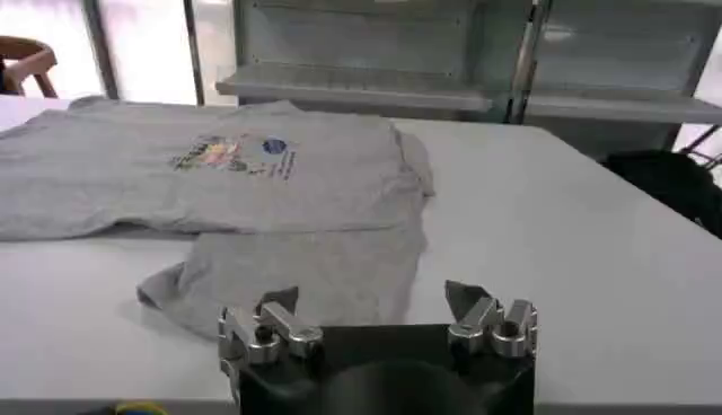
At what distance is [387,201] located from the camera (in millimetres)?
414

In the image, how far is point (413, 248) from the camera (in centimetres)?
33.9

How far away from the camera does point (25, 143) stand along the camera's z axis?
1.578 feet

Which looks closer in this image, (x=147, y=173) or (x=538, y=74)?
(x=147, y=173)

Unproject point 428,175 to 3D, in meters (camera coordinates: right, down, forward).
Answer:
(0.081, -0.051, 0.483)

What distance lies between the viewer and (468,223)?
1.253ft

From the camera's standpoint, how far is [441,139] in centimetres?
63.0

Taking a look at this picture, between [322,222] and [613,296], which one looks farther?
[322,222]

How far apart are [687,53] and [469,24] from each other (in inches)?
36.89

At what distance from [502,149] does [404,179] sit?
231 mm

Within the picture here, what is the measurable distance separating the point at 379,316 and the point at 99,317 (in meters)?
0.186

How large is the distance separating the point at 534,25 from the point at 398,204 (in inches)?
36.45

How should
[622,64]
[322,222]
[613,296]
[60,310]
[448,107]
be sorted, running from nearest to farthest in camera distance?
[60,310]
[613,296]
[322,222]
[448,107]
[622,64]

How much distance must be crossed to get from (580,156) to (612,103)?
98.7cm

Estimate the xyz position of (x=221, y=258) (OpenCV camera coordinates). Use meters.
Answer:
(-0.117, 0.036, 0.305)

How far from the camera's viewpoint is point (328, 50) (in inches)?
58.84

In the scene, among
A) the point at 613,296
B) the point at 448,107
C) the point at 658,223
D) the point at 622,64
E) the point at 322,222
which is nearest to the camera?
the point at 613,296

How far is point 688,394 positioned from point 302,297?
0.813 feet

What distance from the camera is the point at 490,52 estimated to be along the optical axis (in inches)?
54.31

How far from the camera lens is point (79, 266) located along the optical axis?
0.283 m

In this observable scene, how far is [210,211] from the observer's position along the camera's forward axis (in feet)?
1.195

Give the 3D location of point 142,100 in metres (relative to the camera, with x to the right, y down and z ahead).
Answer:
(-1.085, -0.553, 1.804)

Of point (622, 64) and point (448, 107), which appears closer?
point (448, 107)
